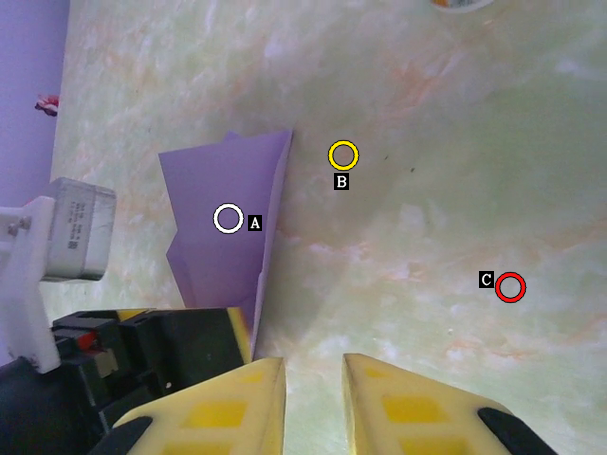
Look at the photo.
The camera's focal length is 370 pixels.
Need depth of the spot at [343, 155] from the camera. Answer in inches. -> Depth: 8.4 inches.
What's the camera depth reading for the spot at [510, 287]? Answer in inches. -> Close to 6.0 inches.
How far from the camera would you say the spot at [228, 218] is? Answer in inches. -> 9.8 inches, roughly.
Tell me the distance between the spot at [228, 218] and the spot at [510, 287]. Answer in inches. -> About 6.7 inches apart.
